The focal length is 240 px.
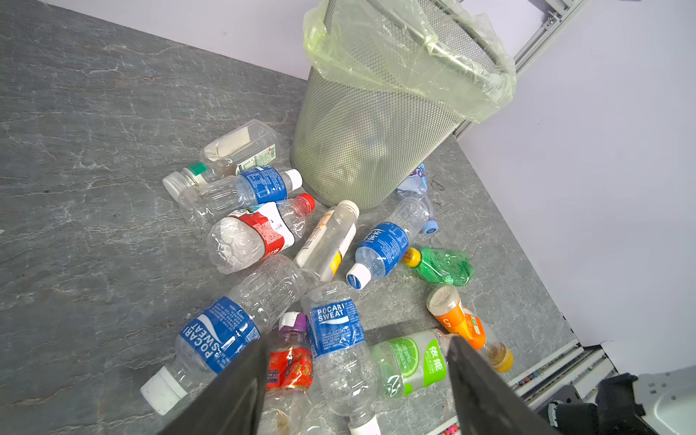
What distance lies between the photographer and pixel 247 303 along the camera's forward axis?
252 mm

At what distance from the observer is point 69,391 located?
8.34 inches

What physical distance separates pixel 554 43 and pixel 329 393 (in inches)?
38.45

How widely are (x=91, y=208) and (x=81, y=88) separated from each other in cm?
19.7

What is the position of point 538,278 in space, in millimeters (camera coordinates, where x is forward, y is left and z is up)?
(646, -491, -159)

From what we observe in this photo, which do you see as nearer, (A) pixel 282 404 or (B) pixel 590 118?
(A) pixel 282 404

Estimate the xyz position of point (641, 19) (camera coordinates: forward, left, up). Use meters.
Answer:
(0.556, -0.660, 0.415)

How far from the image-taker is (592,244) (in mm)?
621

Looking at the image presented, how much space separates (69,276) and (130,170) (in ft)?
0.452

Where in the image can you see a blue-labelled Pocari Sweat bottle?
(335, 331)

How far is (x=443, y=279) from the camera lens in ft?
1.386

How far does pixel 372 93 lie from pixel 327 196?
191mm

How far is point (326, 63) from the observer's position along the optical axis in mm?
285

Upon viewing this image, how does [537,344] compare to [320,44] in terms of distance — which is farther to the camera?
[537,344]

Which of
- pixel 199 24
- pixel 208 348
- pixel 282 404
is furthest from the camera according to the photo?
pixel 199 24

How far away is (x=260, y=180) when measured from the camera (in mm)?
332

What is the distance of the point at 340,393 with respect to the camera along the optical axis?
0.265 m

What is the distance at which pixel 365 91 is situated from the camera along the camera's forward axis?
0.282 m
